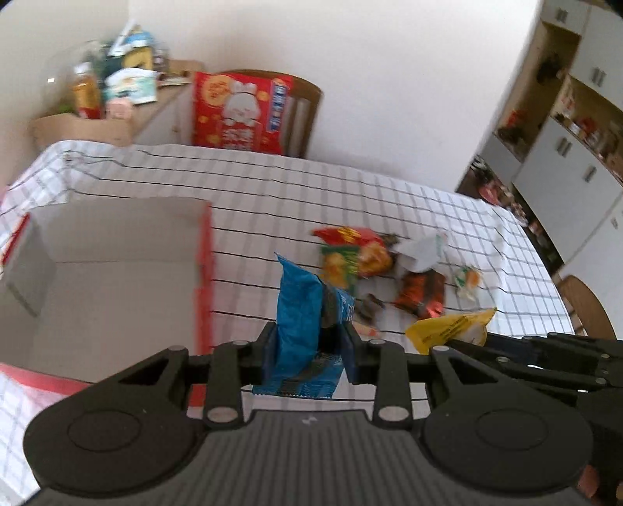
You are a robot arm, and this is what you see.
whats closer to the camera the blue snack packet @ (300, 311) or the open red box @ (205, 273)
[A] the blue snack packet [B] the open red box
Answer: A
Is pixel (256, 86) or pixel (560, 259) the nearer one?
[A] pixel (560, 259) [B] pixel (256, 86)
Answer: B
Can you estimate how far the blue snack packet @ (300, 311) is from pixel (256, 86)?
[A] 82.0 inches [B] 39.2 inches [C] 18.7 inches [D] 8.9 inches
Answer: B
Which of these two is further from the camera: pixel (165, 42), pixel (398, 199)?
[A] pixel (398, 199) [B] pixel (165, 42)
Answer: B
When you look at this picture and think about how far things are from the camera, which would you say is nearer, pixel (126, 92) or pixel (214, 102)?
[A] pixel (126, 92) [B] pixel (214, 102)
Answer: A
